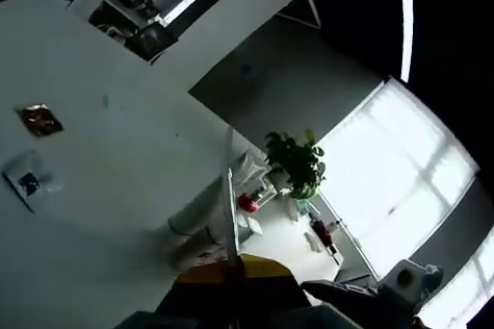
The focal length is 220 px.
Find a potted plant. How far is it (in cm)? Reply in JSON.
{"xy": [296, 160], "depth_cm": 103.2}
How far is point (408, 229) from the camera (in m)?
1.64
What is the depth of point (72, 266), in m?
0.16
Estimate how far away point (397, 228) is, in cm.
172.1
